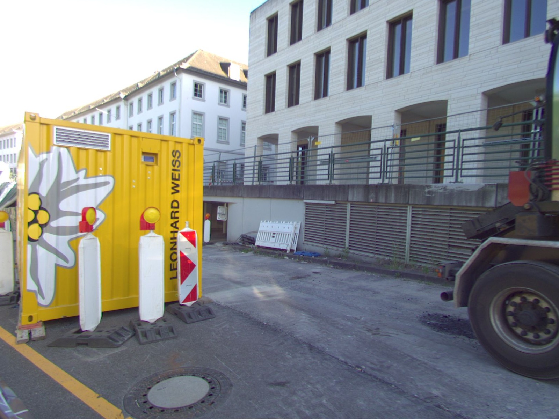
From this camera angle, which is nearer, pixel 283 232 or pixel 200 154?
pixel 200 154

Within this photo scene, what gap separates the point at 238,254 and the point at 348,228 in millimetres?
4576

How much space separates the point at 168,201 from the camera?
17.5ft

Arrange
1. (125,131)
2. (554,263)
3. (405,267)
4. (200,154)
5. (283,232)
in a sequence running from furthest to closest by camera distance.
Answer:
(283,232) > (405,267) > (200,154) > (125,131) > (554,263)

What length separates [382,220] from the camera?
379 inches

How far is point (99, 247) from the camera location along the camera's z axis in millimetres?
4062

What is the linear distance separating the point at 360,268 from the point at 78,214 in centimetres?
694

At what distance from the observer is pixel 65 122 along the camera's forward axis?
4.44m

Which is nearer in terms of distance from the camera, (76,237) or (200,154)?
(76,237)

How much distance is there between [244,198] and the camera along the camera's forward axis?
1514 centimetres

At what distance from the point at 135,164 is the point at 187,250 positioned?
144 centimetres

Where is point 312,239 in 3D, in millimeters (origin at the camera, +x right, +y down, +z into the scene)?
(1138, 1002, 11893)

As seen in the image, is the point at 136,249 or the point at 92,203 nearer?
the point at 92,203

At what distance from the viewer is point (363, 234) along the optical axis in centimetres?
1014

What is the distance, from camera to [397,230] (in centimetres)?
926

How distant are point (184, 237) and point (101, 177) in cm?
139

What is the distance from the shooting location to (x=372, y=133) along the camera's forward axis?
16.6m

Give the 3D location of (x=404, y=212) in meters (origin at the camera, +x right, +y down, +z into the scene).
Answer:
(3.25, 0.08, 9.14)

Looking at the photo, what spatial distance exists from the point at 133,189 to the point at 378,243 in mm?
6856

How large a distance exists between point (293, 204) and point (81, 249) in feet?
28.4

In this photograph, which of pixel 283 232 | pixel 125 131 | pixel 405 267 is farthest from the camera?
pixel 283 232

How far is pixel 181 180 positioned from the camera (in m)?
5.44

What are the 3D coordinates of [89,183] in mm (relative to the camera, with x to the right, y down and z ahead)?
(-2547, -342, 4606)
